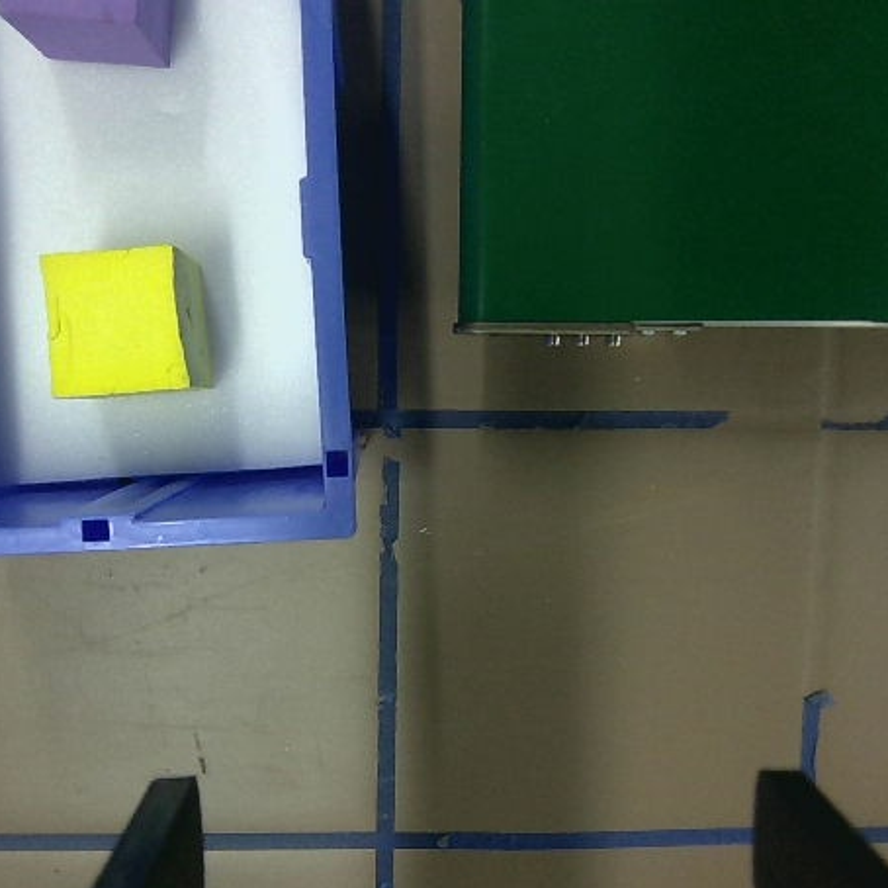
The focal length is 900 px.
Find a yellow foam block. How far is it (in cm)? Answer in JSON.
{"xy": [128, 333], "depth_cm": 39.6}
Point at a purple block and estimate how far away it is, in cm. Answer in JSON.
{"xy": [79, 30], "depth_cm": 41.5}
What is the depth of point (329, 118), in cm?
34.6
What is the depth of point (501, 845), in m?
0.511
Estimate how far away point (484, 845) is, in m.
0.511
